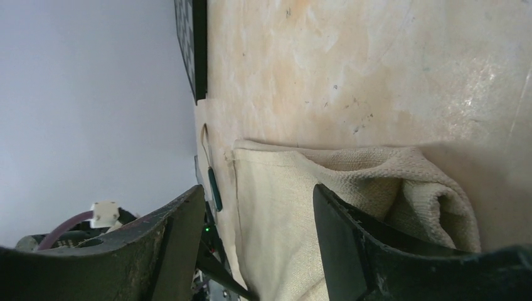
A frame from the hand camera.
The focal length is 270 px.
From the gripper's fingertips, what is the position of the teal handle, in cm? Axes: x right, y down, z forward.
[-8.8, 6.3, 35.4]
